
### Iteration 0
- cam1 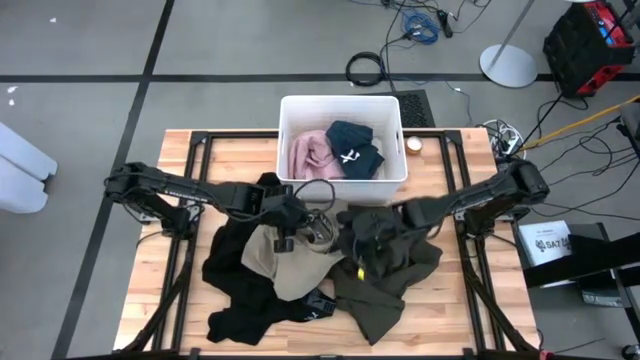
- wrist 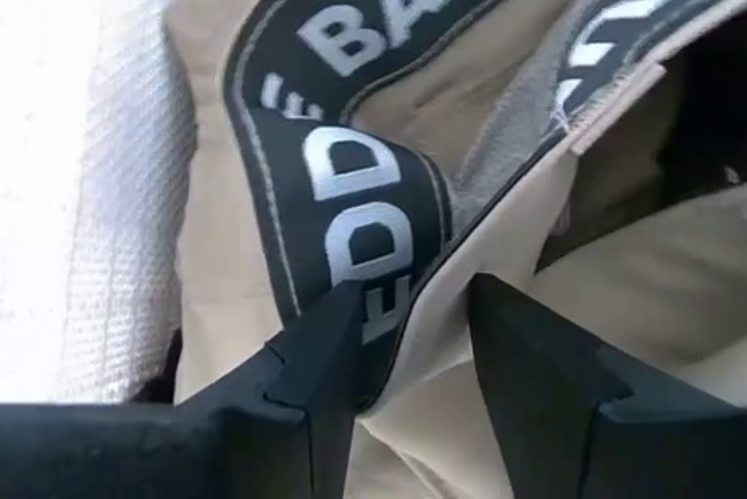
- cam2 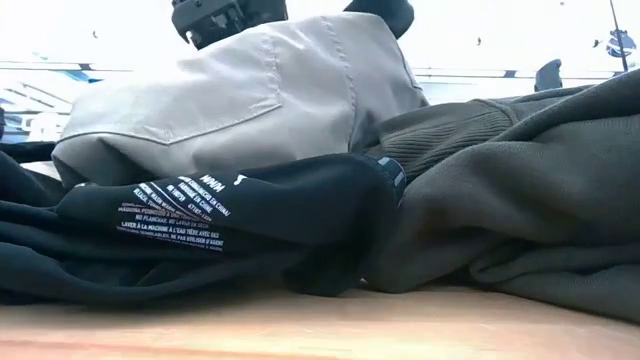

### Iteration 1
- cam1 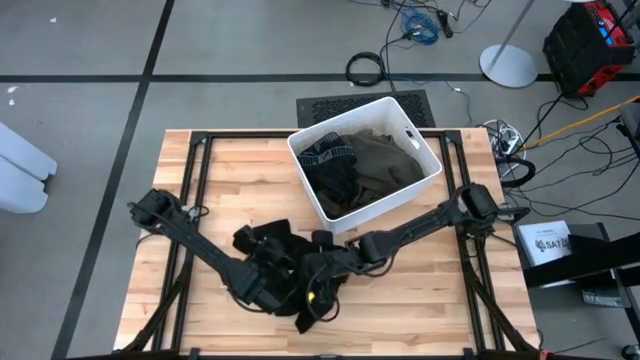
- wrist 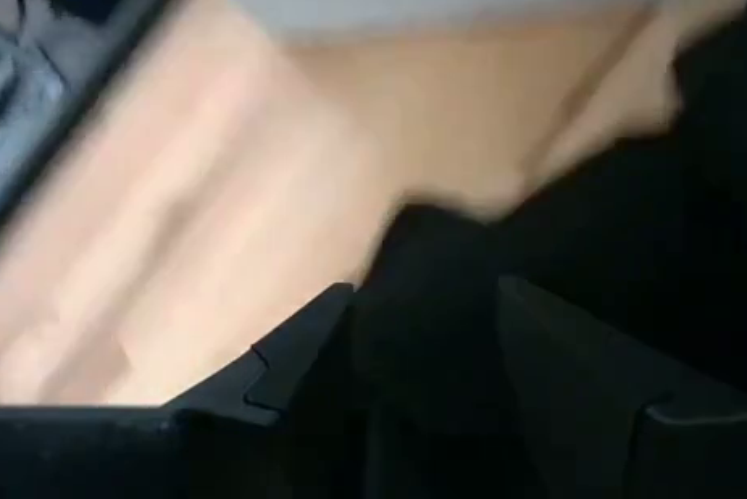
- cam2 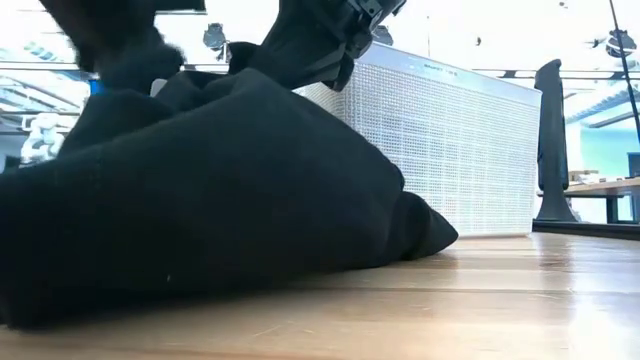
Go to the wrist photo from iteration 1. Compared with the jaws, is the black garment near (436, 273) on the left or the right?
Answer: Right.
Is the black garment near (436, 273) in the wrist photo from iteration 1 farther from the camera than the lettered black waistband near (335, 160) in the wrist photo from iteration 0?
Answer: Yes.
